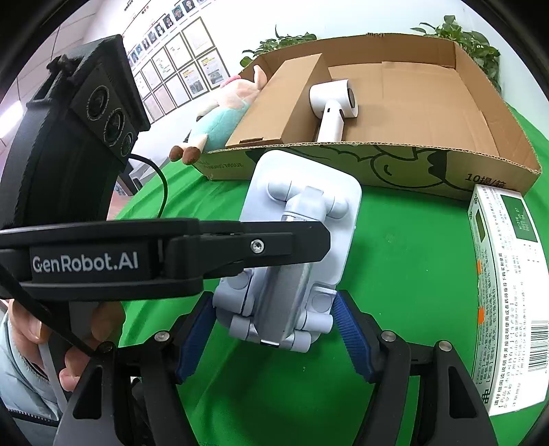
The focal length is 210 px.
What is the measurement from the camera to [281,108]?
9.36 inches

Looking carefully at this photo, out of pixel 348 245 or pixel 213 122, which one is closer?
pixel 348 245

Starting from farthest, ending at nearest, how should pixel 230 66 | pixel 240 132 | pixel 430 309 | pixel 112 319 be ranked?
pixel 230 66 > pixel 240 132 > pixel 430 309 > pixel 112 319

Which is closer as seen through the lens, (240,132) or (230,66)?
(240,132)

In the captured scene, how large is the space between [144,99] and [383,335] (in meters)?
2.816

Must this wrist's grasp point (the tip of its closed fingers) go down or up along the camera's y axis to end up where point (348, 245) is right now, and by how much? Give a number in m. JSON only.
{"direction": "up", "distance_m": 0.032}

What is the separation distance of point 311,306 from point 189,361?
7.7 cm

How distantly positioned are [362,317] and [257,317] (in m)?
0.057

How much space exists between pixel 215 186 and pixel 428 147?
0.988ft

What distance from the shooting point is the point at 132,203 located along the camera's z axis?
0.445 meters

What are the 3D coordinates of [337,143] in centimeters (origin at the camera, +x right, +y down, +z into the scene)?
(5.8, -8.5, 17.4)

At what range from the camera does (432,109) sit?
0.674 feet

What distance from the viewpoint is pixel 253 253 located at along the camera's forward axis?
0.077m

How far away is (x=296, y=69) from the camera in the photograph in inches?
10.94

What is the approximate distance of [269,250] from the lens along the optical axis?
0.268ft

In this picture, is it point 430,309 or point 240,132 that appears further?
point 240,132

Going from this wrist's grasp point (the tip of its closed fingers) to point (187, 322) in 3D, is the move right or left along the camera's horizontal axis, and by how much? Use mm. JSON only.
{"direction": "left", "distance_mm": 41}

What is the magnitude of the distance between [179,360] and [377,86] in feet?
1.421

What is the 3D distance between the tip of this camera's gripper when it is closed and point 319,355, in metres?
0.058

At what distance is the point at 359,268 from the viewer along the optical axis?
166 mm

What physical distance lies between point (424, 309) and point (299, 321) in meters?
0.098

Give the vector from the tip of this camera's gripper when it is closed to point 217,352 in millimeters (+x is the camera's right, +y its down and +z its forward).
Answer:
(-50, 61, 27)

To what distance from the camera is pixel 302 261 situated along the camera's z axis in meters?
0.096

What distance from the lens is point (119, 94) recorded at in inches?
3.01

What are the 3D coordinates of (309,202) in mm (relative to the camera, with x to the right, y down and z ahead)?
(19, -19, 114)

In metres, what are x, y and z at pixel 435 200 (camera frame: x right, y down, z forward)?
(0.170, -0.039, 0.174)

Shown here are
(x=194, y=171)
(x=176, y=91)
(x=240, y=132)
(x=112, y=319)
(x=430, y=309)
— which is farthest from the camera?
(x=176, y=91)
